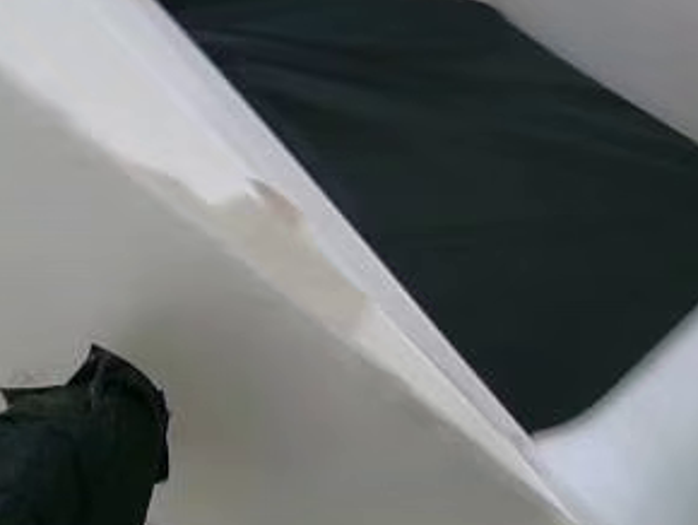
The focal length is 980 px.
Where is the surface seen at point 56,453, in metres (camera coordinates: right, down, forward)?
(-0.024, 0.016, 0.080)

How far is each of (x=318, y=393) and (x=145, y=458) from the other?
26 mm

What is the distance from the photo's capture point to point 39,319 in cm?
10.7

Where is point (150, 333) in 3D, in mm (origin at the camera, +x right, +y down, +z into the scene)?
(-22, 8, 108)

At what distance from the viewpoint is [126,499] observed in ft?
0.30

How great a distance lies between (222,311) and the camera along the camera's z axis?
109 millimetres

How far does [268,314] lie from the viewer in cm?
11.1

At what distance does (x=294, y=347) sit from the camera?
0.372 ft

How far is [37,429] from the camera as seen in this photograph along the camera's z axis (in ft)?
0.27

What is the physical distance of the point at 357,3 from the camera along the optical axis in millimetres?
801

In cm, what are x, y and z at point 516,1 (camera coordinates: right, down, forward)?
(13.5, -21.1, 78.5)

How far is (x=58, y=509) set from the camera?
77 mm

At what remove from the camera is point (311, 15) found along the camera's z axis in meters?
0.79
